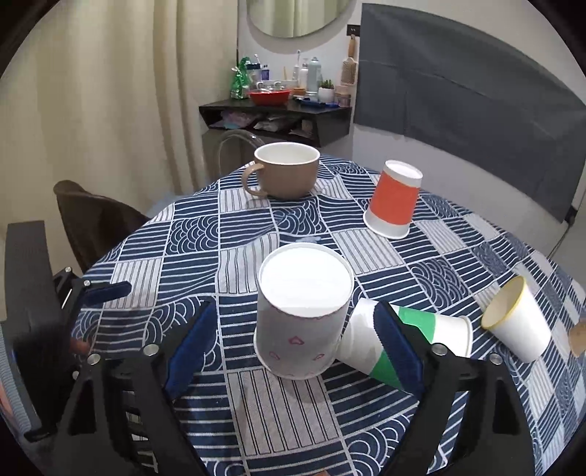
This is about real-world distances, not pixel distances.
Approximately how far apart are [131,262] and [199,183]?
890 mm

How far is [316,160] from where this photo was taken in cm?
30.2

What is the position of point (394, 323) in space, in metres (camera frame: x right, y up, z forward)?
(0.047, -0.036, 0.091)

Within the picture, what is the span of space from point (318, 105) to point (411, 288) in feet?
2.584

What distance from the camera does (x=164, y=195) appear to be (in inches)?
37.99

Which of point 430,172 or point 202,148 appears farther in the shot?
point 202,148

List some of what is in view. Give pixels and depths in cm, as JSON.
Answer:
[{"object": "green cup", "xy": [448, 332], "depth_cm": 11.5}, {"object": "heart cup", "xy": [303, 315], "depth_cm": 10.4}]

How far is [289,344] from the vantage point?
0.122 metres

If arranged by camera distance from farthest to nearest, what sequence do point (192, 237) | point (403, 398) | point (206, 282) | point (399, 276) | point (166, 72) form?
point (166, 72) > point (192, 237) > point (399, 276) > point (206, 282) > point (403, 398)

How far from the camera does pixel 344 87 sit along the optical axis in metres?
0.772

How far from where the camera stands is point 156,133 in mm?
779

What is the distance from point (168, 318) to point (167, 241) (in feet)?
0.413

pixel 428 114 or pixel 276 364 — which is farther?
pixel 428 114

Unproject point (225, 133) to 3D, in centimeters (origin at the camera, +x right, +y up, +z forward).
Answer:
(-26.1, 43.4, 79.3)

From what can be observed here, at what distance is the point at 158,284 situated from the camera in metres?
0.213

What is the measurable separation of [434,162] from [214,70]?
107.2 centimetres

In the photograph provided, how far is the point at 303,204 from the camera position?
0.329 metres

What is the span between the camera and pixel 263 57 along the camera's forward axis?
0.829m
